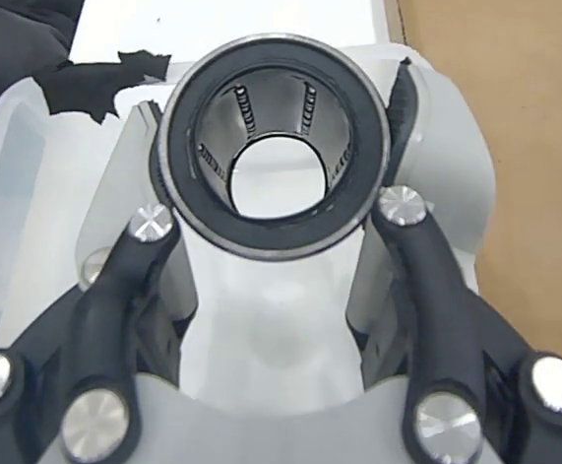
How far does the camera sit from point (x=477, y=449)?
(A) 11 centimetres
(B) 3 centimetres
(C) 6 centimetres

(C) 6 centimetres

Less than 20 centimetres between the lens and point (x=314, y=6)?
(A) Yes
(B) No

(B) No

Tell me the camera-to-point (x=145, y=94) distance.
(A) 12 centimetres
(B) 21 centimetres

(B) 21 centimetres

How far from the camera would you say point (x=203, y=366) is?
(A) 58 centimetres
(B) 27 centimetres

(B) 27 centimetres

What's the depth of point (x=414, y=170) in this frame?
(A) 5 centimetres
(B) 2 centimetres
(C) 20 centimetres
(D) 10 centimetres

(D) 10 centimetres

